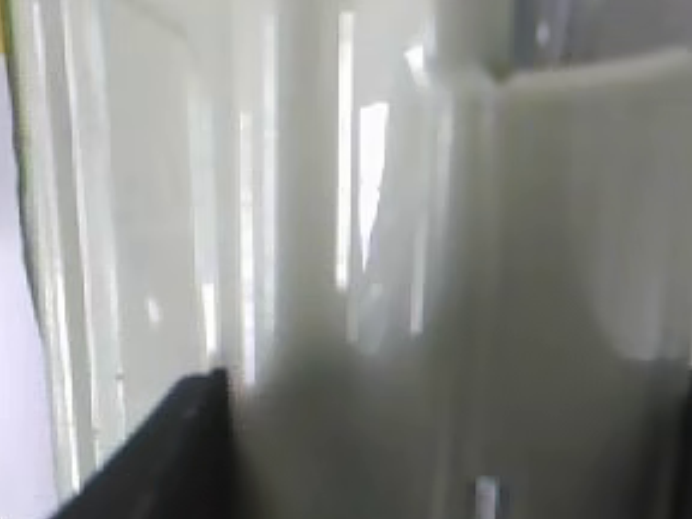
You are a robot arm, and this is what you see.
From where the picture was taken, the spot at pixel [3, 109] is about 356 millimeters away.
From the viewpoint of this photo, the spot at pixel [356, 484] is 102 millimeters away.
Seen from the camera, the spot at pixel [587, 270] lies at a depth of 88 millimeters.
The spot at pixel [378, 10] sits 88 millimeters from the camera.
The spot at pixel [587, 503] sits 98 millimeters from the camera.
